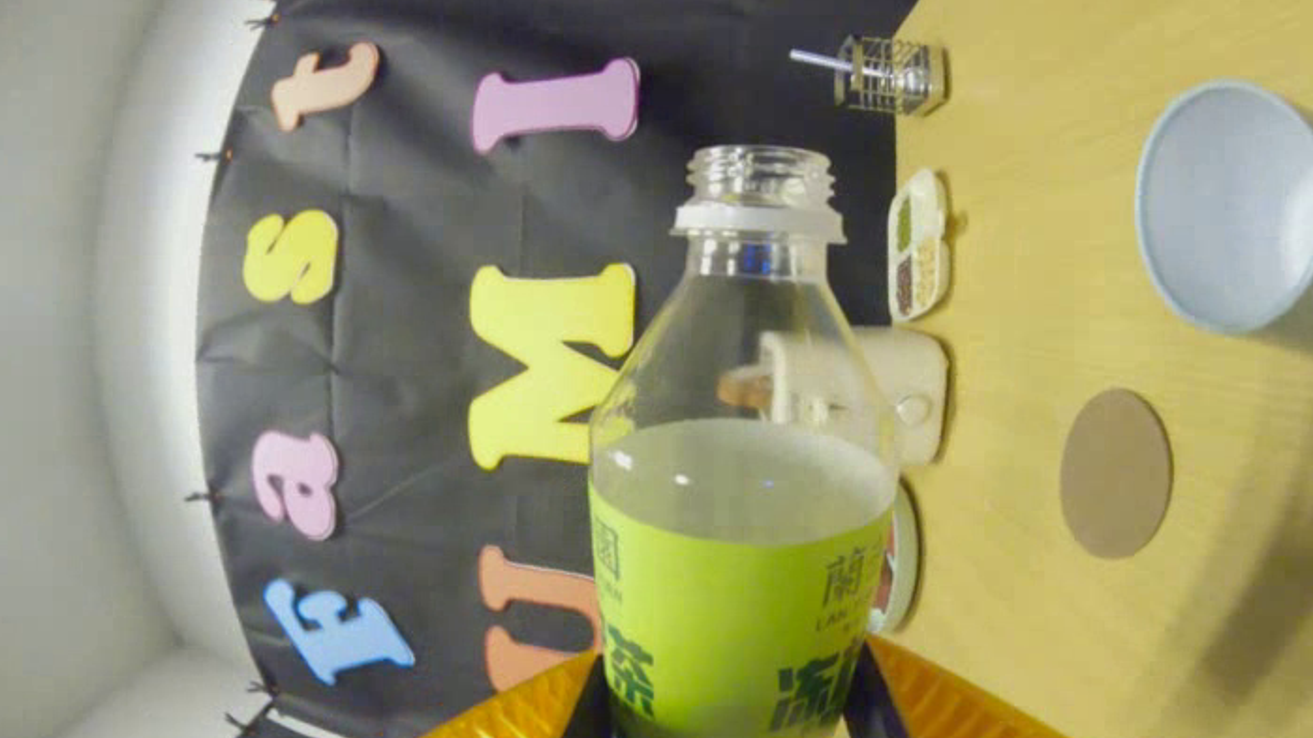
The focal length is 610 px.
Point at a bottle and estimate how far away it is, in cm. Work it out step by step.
Position in the image: (742, 425)
Edge pixels: (590, 500), (893, 500)
Size in pixels = 893 − 590 = 303 px
Physical size ≈ 5.4 cm
Depth = focal length × physical size ÷ size in pixels = 610 × 5.4 ÷ 303 = 10.9 cm
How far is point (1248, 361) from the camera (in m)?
0.198
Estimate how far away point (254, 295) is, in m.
0.832
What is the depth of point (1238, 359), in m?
0.204
